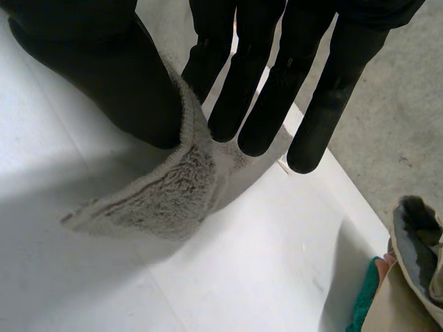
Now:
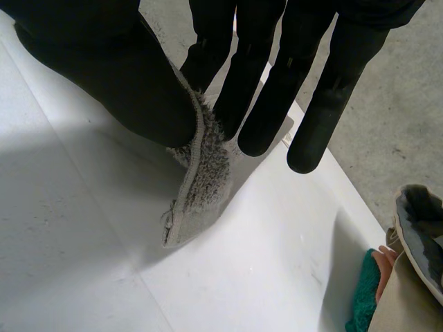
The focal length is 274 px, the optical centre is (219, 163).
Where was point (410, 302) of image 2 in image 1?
[399, 306]
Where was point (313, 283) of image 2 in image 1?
[315, 290]
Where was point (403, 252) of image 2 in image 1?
[396, 260]
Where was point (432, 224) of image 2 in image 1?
[430, 233]
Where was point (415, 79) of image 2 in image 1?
[418, 90]
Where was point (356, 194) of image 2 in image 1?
[364, 202]
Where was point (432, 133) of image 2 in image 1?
[438, 141]
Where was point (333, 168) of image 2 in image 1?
[340, 177]
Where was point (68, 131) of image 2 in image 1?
[94, 161]
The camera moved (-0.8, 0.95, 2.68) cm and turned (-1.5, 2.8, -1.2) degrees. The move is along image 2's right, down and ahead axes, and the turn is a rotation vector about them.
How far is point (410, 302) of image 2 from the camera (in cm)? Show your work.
Match in image 1: (399, 306)
Lens distortion: small
Without the rotation = (399, 306) rotated by (1.5, -2.8, 1.2) degrees = (375, 296)
Shift in x = 375 - 410 = -35 px
Pixels from centre = 375 - 219 = 156 px
Depth = (focal length * move right - pixels from centre * move ahead) / shift = (274 * (-0.8) - 156 * 2.68) / (-35) = (-219.2 - 418.08) / (-35) = -637.28 / (-35) = 18.2 cm
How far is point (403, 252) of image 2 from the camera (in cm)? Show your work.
Match in image 1: (396, 260)
Lens distortion: small
Without the rotation = (396, 260) rotated by (1.5, -2.8, 1.2) degrees = (374, 253)
Shift in x = 374 - 403 = -29 px
Pixels from centre = 374 - 219 = 155 px
Depth = (focal length * move right - pixels from centre * move ahead) / shift = (274 * (-0.8) - 155 * 2.68) / (-29) = (-219.2 - 415.4) / (-29) = -634.6 / (-29) = 21.9 cm
